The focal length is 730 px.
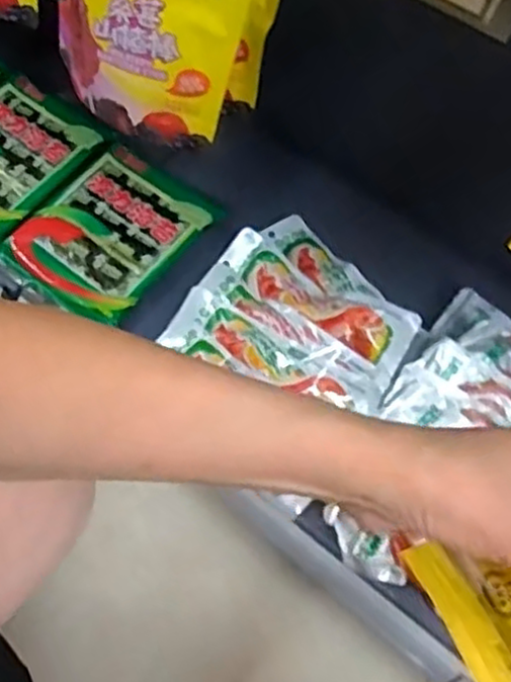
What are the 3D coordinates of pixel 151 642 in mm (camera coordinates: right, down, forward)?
(-102, 279, 691)

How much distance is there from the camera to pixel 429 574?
14.68 inches

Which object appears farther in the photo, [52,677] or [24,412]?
[52,677]

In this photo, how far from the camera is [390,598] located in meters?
0.630

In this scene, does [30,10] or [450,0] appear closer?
[450,0]

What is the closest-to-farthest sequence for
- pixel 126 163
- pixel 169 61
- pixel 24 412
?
1. pixel 24 412
2. pixel 169 61
3. pixel 126 163

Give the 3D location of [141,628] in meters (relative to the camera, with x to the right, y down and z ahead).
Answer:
(-0.112, 0.269, 0.693)

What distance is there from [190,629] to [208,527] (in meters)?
0.097

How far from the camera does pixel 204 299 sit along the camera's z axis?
2.227 feet

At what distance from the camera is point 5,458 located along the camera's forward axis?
0.292m

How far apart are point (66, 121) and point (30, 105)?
0.143 feet

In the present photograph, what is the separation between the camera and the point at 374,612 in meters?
0.637

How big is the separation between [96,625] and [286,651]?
0.178 meters

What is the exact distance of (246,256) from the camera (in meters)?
0.708

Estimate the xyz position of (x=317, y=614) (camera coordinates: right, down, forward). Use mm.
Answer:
(50, 255, 726)

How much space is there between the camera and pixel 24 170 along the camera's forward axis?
695 mm

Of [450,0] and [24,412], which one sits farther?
[450,0]

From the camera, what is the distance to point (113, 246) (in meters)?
0.679

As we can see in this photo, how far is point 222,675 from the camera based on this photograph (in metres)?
0.694

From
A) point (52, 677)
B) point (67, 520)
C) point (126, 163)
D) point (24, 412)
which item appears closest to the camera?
point (24, 412)

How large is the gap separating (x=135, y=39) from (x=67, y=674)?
1.785ft

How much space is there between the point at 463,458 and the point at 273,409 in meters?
0.079

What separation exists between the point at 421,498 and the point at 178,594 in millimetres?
466
